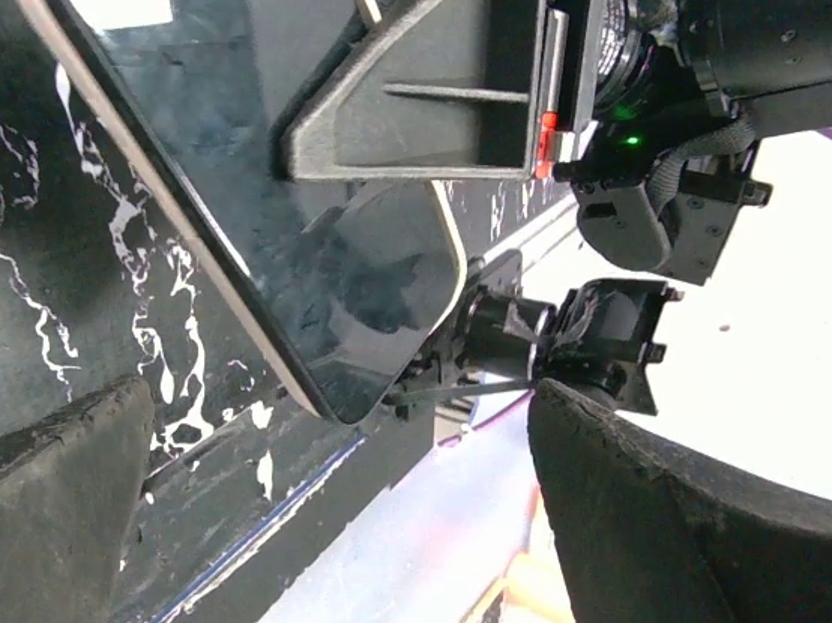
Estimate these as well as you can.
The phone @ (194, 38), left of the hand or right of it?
Left
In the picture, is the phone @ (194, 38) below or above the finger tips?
Above
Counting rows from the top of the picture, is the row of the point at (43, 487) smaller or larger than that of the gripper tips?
Larger
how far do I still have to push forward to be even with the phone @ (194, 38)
~45 mm
